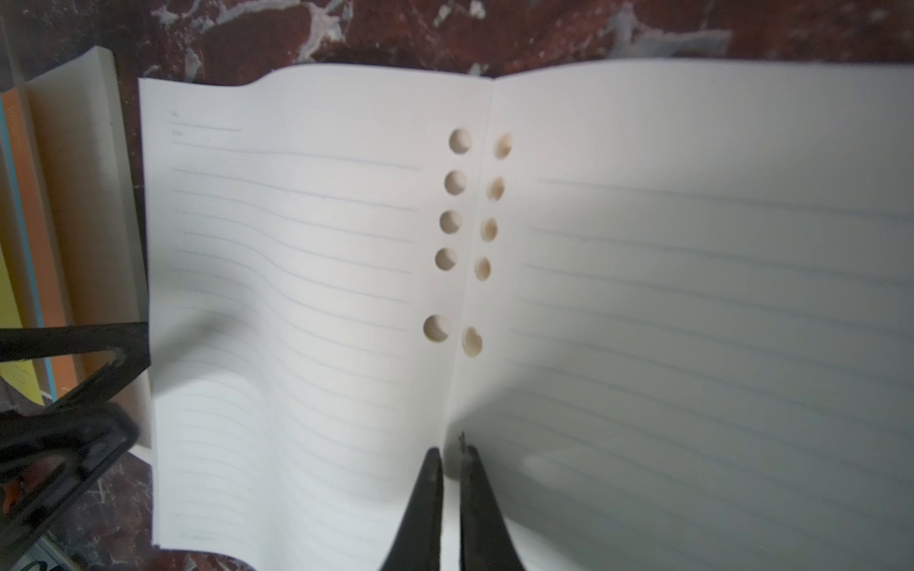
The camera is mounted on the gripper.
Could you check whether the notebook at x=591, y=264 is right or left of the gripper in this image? right
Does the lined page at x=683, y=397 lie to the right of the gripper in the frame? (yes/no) yes
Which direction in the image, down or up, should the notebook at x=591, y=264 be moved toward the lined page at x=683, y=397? down
